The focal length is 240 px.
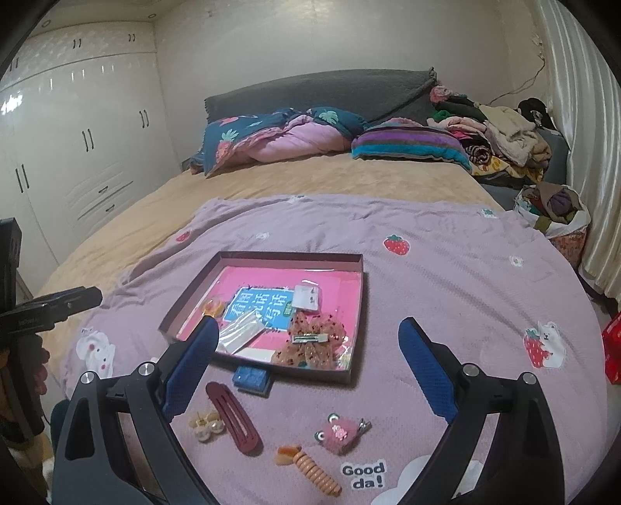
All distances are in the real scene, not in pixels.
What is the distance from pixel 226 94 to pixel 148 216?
5.561 ft

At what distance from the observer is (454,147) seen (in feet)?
3.11

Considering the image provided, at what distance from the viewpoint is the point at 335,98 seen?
5.485 ft

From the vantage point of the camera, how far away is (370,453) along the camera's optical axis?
0.18 metres

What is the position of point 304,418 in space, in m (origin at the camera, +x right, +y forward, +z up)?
(-0.005, 0.229, -0.188)

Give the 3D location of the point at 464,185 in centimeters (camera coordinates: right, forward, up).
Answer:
(58.8, 73.4, 26.4)

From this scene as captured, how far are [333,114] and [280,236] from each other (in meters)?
0.98

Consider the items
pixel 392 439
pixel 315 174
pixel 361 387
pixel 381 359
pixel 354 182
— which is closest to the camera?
pixel 392 439

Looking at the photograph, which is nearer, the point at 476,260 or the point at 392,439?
the point at 392,439

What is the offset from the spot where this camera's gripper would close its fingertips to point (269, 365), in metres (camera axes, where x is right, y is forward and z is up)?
(-0.048, 0.133, -0.095)

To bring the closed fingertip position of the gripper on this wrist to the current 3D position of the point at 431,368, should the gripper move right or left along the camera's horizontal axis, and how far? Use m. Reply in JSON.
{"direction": "right", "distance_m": 0.047}

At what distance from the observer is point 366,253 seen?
46.3 cm

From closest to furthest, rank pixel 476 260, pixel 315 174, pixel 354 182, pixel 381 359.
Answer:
pixel 381 359 → pixel 476 260 → pixel 354 182 → pixel 315 174

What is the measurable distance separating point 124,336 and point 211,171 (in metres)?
1.20

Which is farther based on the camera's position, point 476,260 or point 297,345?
point 476,260

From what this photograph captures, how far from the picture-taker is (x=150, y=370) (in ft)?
0.21

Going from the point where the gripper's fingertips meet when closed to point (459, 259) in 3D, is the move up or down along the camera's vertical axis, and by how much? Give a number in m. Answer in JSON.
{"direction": "up", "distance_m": 0.029}

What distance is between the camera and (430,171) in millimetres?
882

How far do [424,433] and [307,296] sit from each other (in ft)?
0.88

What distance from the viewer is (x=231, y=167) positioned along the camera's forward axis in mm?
1355

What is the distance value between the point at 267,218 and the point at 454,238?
47.8cm

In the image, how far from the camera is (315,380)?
10.38 inches

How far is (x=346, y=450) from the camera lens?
0.19 meters

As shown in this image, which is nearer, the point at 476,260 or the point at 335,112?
the point at 476,260

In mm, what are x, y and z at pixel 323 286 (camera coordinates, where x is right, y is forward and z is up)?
(27, 413, -54)

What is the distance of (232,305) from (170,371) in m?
0.34

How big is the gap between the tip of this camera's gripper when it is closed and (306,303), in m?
0.24
